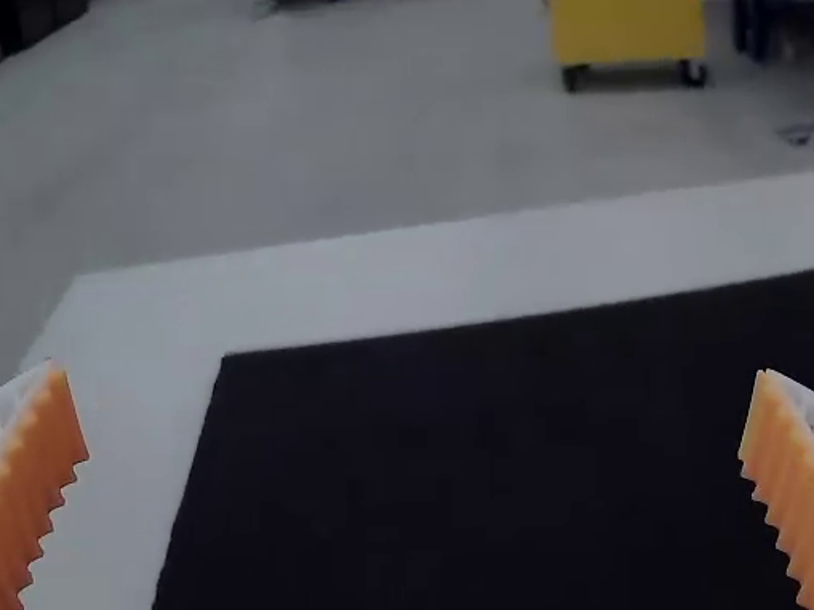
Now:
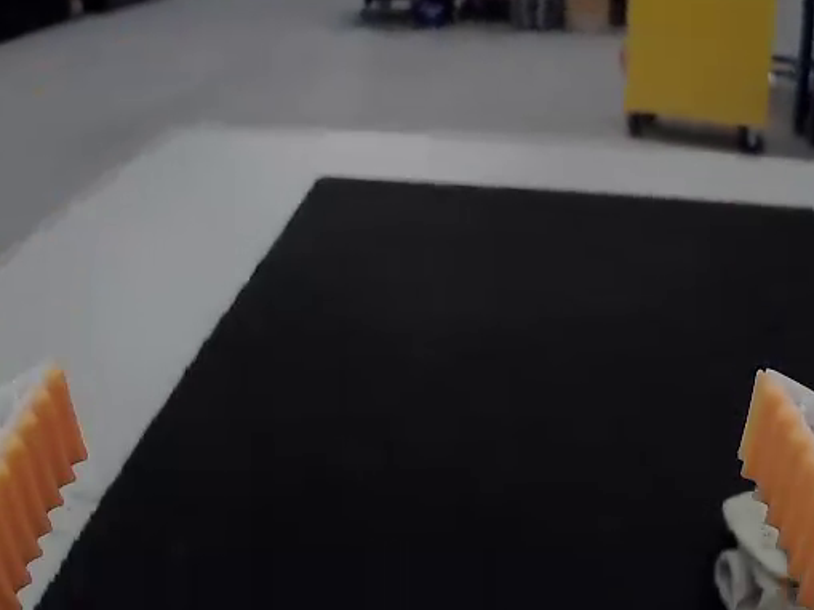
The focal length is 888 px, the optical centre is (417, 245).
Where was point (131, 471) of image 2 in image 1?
out of view
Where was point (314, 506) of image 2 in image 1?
out of view
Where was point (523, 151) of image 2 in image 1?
[447, 232]
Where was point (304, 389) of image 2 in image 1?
out of view
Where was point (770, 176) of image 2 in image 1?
[730, 210]
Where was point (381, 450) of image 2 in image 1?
out of view
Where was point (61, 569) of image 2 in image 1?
out of view
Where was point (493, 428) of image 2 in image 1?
out of view
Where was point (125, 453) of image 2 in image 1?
out of view
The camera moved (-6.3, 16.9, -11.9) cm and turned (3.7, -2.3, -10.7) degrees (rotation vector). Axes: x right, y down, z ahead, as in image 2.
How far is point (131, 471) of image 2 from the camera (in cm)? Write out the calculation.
Same point in image 1: out of view, so can't triangulate
Depth by eye ≈ 43.8 cm
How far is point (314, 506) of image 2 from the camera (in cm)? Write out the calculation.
Same point in image 1: out of view, so can't triangulate
Depth by eye ≈ 42.0 cm
